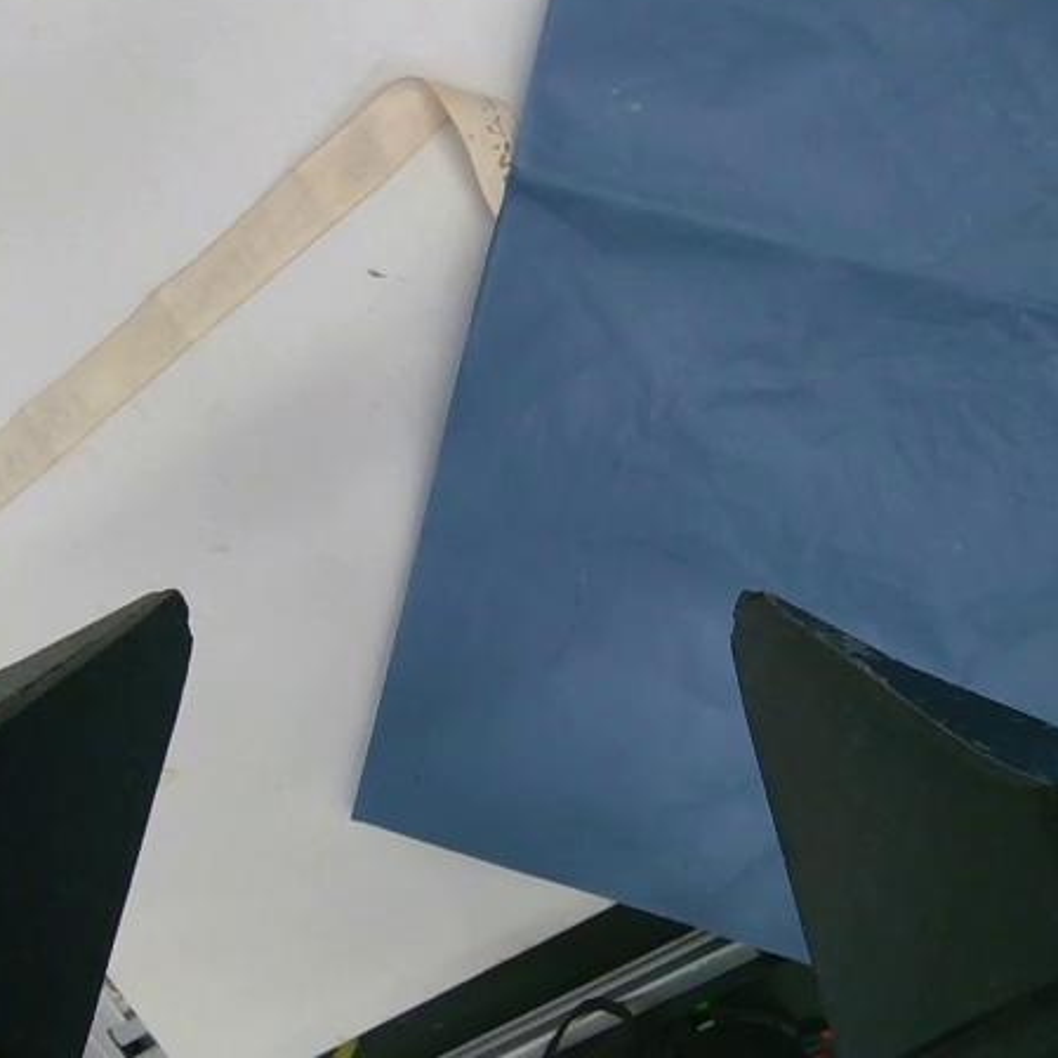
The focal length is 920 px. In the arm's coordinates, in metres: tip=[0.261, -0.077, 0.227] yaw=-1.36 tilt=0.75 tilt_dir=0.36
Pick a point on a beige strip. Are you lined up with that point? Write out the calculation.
Beige strip: pixel (397, 126)
Where the gripper would land if lowered straight down: (548, 487)
Offset right in the picture ≈ -0.055 m
Offset up in the picture ≈ 0.130 m
Picture right, in the arm's axes = (cos(yaw), sin(yaw)) = (cos(-1.36), sin(-1.36)) = (0.209, -0.978)
Picture up, in the arm's axes = (-sin(yaw), cos(yaw)) = (0.978, 0.209)
Move = offset right × picture right + offset up × picture up = -0.055 × (0.209, -0.978) + 0.130 × (0.978, 0.209) = (0.116, 0.081) m
Target = tip + move = (0.261, -0.077) + (0.116, 0.081) = (0.377, 0.004) m
Distance to move = √(0.116² + 0.081²) = 0.141 m
Lined up (within 0.02 m)? 0.141 ≥ 0.02, so no
